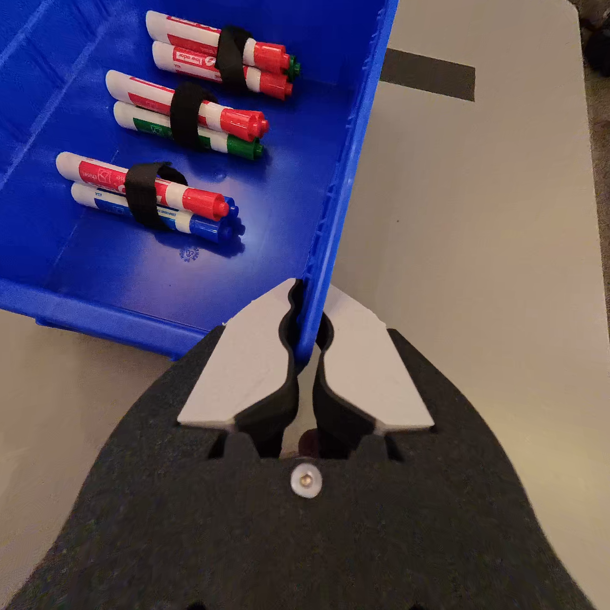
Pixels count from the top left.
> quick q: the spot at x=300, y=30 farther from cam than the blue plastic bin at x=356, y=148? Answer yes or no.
Yes.
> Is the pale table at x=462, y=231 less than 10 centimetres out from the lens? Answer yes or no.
No.
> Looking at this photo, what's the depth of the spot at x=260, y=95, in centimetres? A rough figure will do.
Around 23 centimetres.
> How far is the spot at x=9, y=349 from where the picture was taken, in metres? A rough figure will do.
Around 0.18 metres.
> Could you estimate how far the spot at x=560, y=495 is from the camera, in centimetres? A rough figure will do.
Around 17 centimetres.
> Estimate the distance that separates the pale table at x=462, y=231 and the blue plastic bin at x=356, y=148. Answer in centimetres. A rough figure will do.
Around 16 centimetres.
